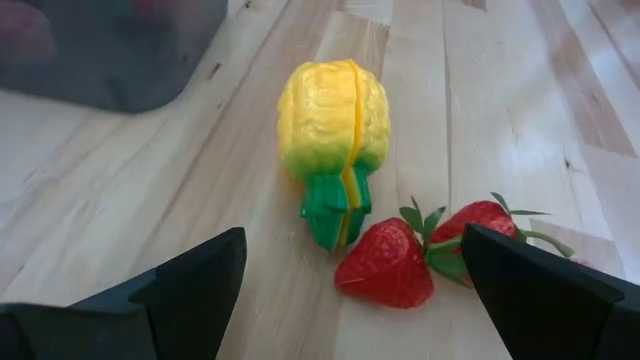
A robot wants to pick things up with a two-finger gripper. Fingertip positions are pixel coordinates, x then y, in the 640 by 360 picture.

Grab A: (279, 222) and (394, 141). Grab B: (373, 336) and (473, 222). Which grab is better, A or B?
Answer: A

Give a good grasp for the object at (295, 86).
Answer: [[244, 197], [413, 157]]

